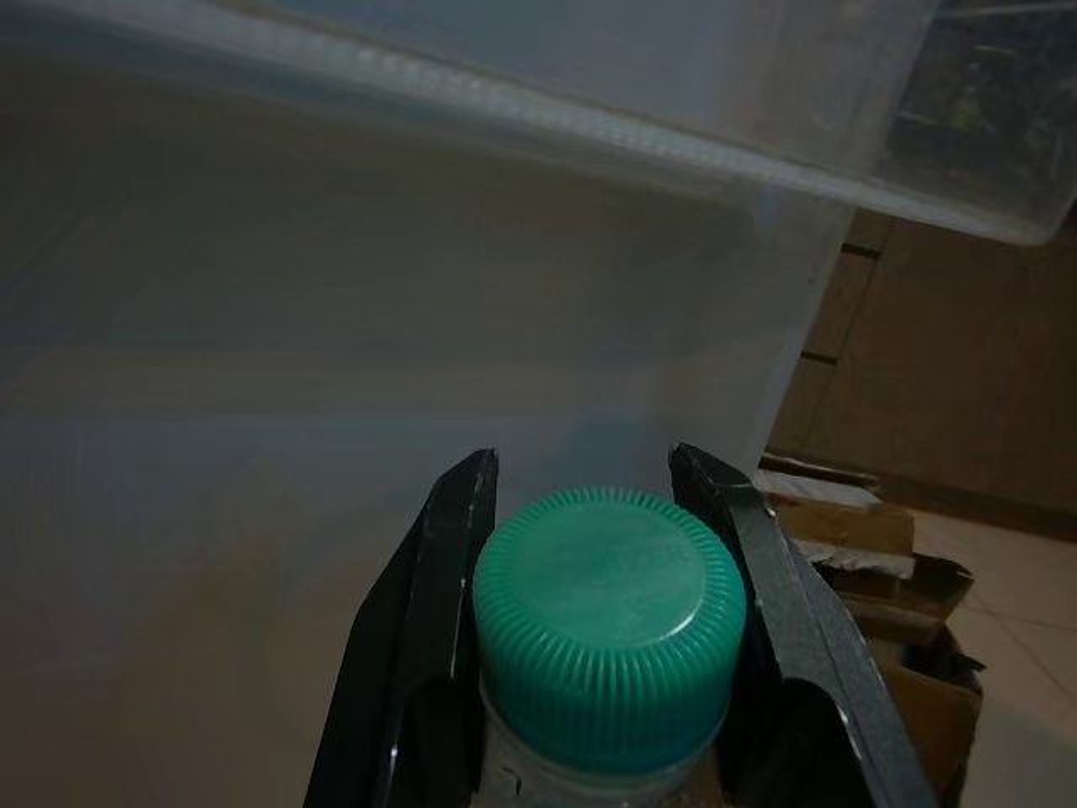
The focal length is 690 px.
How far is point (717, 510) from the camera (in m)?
0.083
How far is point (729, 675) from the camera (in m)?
0.065
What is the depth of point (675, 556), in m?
0.071
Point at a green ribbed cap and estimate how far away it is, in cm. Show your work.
Pixel: (611, 596)
Edge pixels: (610, 489), (610, 773)
Apparent size = 773 − 489 = 284 px
Actual size ≈ 2.9 cm
Depth = focal length × actual size ÷ apparent size = 690 × 2.9 ÷ 284 = 7.0 cm
